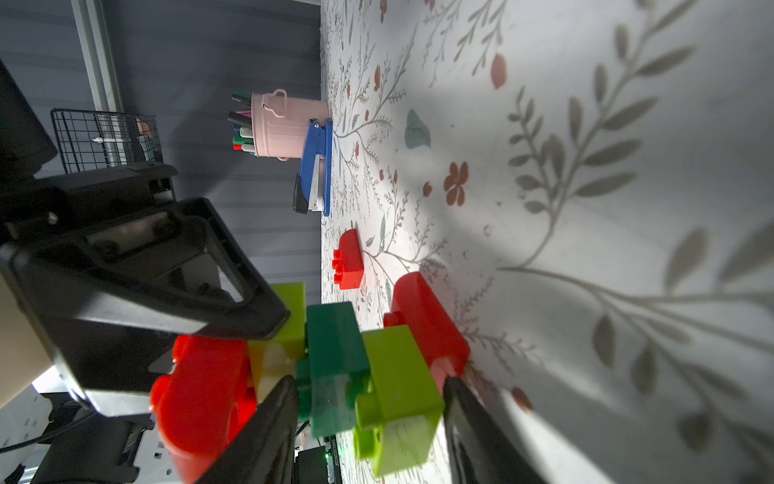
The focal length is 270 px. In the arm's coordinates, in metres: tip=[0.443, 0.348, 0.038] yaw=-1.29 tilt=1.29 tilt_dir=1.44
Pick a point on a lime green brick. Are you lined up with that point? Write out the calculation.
Lime green brick: at (399, 410)
Spot straight below the gripper: (376, 392)
Gap right in the picture ≈ 0.018 m
Gap up in the picture ≈ 0.005 m (as if seen from straight overhead; perspective puts the point's pixel below the landing spot)
Picture right, in the arm's axes = (cos(yaw), sin(yaw)) = (cos(-1.29), sin(-1.29)) = (0.277, -0.961)
Picture up, in the arm's axes = (-sin(yaw), cos(yaw)) = (0.961, 0.277)
Move = gap right × picture right + gap up × picture up = 0.018 × (0.277, -0.961) + 0.005 × (0.961, 0.277) = (0.010, -0.016) m
New position = tip + move = (0.443, 0.348) + (0.010, -0.016) = (0.453, 0.332) m
Length of the move = √(0.010² + (-0.016)²) = 0.019 m
Lined up (within 0.02 m)? 0.019 < 0.02, so yes
